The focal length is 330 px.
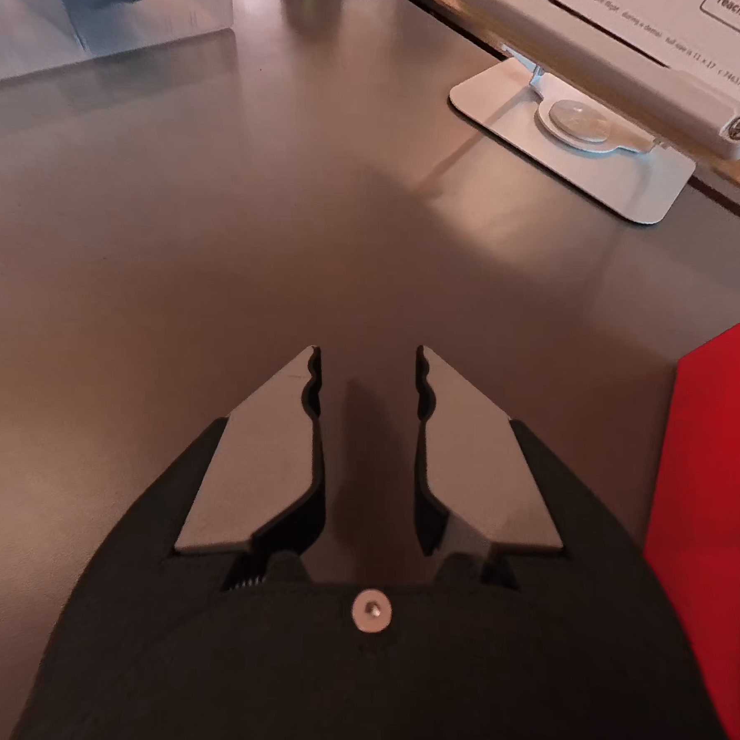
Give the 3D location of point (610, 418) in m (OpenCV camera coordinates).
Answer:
(0.142, 0.029, 0.197)

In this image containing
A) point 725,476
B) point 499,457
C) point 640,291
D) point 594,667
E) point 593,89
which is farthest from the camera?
point 640,291

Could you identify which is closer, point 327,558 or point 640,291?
point 327,558

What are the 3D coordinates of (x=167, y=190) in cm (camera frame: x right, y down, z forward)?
(-13.1, -11.6, 22.2)

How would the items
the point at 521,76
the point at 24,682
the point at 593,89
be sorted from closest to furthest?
1. the point at 24,682
2. the point at 593,89
3. the point at 521,76

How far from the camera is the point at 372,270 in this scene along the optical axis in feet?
0.719

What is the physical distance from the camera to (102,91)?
254 mm

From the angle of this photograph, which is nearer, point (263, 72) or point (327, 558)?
point (327, 558)

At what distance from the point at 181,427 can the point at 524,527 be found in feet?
0.493

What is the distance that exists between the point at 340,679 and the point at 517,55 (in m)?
0.532

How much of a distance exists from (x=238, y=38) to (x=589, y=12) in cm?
28.9

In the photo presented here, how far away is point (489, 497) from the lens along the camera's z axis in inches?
2.77

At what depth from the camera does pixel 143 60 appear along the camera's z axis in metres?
0.280

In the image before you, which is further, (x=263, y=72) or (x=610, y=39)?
(x=263, y=72)

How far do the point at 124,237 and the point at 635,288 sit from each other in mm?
347

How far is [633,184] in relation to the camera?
1.016 feet

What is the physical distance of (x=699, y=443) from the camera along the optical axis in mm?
167

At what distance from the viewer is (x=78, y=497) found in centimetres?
13.7

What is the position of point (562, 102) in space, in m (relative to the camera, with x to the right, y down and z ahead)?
(0.190, -0.263, 0.341)

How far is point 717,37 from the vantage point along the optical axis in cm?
19.0

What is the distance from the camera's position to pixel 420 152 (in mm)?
286

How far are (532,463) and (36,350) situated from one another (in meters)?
0.219

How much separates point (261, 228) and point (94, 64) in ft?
0.682
